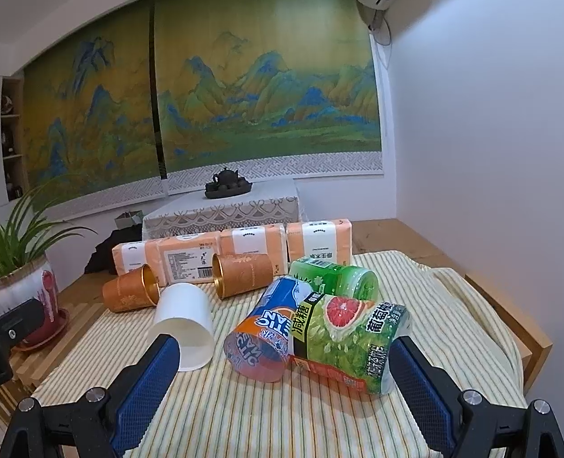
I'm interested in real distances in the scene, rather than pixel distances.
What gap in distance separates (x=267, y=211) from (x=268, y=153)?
750mm

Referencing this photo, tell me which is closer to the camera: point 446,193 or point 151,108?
point 446,193

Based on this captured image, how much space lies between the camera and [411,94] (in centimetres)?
135.2

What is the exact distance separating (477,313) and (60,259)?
2847 millimetres

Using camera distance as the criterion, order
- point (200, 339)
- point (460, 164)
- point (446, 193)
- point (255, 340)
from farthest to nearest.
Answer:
point (446, 193) > point (460, 164) > point (200, 339) > point (255, 340)

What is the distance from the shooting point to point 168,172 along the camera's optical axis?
70.26 inches

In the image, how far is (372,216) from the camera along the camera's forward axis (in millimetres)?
1879

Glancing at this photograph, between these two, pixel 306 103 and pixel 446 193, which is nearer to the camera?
pixel 446 193

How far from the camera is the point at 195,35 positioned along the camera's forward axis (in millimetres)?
1498

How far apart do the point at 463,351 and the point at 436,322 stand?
0.062m

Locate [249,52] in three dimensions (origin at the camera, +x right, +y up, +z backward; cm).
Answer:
(-21.1, 117.4, -155.5)

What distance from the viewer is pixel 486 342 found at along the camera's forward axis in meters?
0.250

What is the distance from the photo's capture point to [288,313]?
27.6cm

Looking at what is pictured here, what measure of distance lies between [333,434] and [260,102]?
1.793 meters

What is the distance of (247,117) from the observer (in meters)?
1.692

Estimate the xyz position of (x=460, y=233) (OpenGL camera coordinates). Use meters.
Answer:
(0.815, -0.002, -1.081)

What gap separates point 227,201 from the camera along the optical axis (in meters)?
1.219

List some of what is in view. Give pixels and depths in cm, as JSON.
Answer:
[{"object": "grapefruit-labelled green bottle", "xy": [349, 339], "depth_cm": 20.5}, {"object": "blue-and-orange labelled bottle", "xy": [268, 331], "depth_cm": 24.3}]
